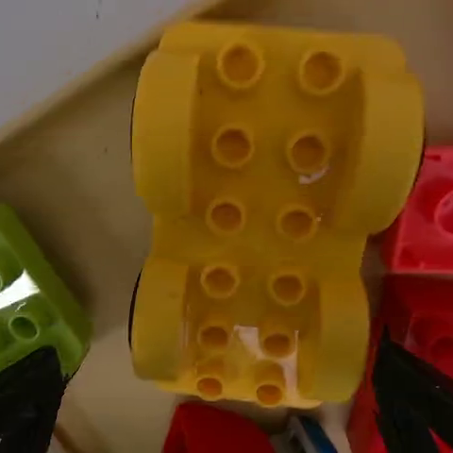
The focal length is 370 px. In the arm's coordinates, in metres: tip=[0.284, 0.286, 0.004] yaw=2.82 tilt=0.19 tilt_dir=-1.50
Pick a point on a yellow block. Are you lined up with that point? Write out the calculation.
Yellow block: at (277, 137)
Where the gripper would land: (217, 363)
Error right in the image ≈ 0.013 m
Error up in the image ≈ 0.057 m
Image right, in the arm's axes = (cos(yaw), sin(yaw)) = (cos(2.82), sin(2.82)) = (-0.949, 0.316)
Image up, in the arm's axes = (-sin(yaw), cos(yaw)) = (-0.316, -0.949)
Move = error right × image right + error up × image up = 0.013 × (-0.949, 0.316) + 0.057 × (-0.316, -0.949) = (-0.030, -0.050) m
Goal = tip + move = (0.284, 0.286) + (-0.030, -0.050) = (0.254, 0.236) m
Distance to move = √((-0.030)² + (-0.050)²) = 0.058 m
Lined up (within 0.02 m)? 0.058 ≥ 0.02, so no
